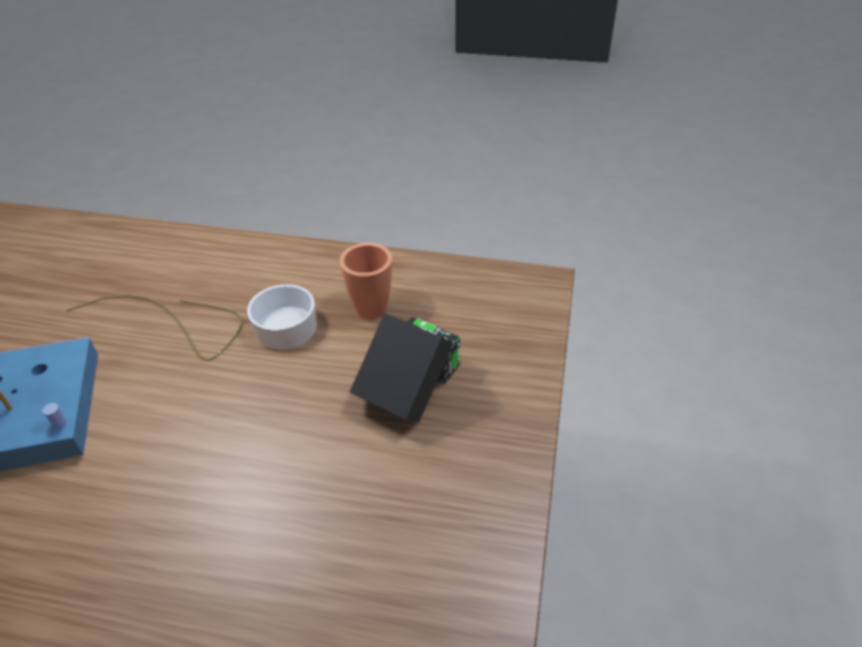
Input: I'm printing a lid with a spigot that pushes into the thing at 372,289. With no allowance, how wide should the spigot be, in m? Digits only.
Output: 0.05
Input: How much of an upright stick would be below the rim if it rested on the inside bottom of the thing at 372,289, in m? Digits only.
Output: 0.08
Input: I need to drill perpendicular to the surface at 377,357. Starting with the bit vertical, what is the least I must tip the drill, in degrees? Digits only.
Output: 38
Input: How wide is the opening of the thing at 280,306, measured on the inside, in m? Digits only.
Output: 0.08
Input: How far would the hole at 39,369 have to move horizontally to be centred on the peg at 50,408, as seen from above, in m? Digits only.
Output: 0.10
